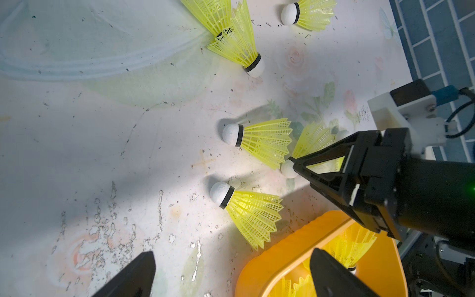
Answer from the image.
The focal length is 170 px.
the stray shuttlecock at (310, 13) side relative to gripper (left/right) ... right
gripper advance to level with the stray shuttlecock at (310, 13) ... 28.3 cm
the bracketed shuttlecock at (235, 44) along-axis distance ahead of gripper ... 18.0 cm
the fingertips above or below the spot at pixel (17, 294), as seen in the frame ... above
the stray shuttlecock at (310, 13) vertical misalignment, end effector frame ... up: 16.2 cm
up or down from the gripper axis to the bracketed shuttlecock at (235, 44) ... up
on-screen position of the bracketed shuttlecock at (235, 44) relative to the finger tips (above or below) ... above
